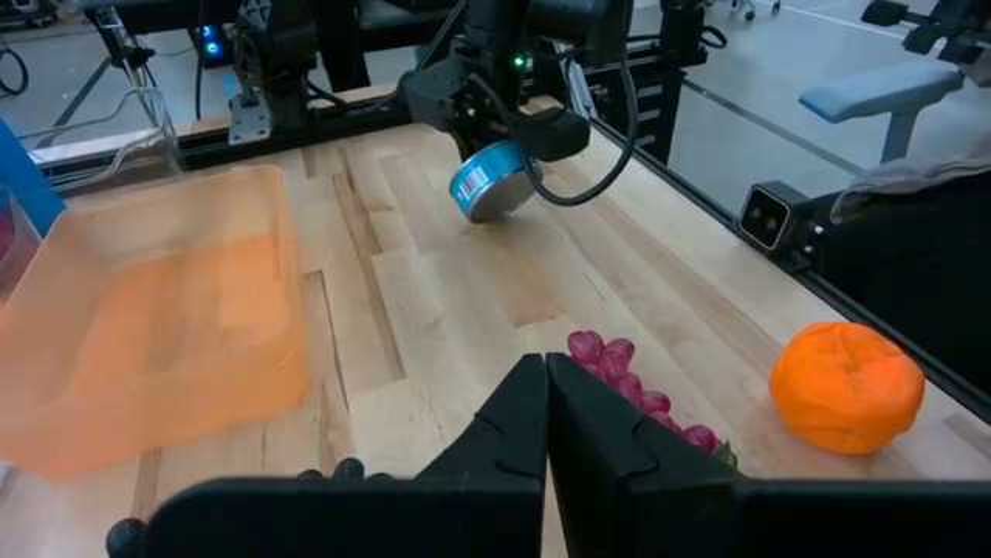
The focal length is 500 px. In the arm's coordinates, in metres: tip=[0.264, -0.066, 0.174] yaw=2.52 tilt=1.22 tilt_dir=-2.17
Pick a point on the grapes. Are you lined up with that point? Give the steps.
Grapes: at (635, 380)
Where the gripper would land if lowered vertically: below the picture
Gap right in the picture ≈ 0.057 m
Gap up in the picture ≈ 0.111 m
Picture right, in the arm's axes = (cos(yaw), sin(yaw)) = (cos(2.52), sin(2.52)) = (-0.813, 0.582)
Picture up, in the arm's axes = (-sin(yaw), cos(yaw)) = (-0.582, -0.813)
Move = gap right × picture right + gap up × picture up = 0.057 × (-0.813, 0.582) + 0.111 × (-0.582, -0.813) = (-0.111, -0.057) m
Target = tip + move = (0.264, -0.066) + (-0.111, -0.057) = (0.153, -0.123) m
Distance to move = √((-0.111)² + (-0.057)²) = 0.125 m
Lined up (within 0.02 m)? 0.125 ≥ 0.02, so no
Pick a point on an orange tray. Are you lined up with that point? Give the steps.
Orange tray: at (147, 312)
Where the gripper would land if lowered vertically: below the picture
Gap right in the picture ≈ -0.329 m
Gap up in the picture ≈ 0.239 m
Picture right, in the arm's axes = (cos(yaw), sin(yaw)) = (cos(2.52), sin(2.52)) = (-0.813, 0.582)
Picture up, in the arm's axes = (-sin(yaw), cos(yaw)) = (-0.582, -0.813)
Move = gap right × picture right + gap up × picture up = -0.329 × (-0.813, 0.582) + 0.239 × (-0.582, -0.813) = (0.128, -0.386) m
Target = tip + move = (0.264, -0.066) + (0.128, -0.386) = (0.392, -0.452) m
Distance to move = √(0.128² + (-0.386)²) = 0.407 m
Lined up (within 0.02 m)? 0.407 ≥ 0.02, so no
